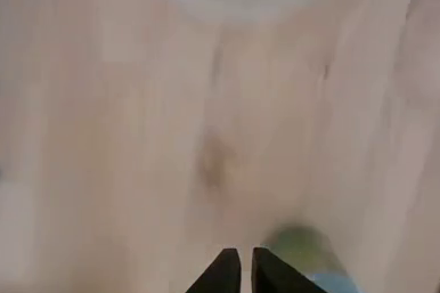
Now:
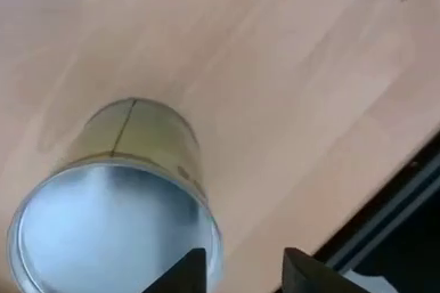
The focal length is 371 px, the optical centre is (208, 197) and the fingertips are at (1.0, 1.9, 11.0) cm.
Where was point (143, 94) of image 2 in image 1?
[285, 220]
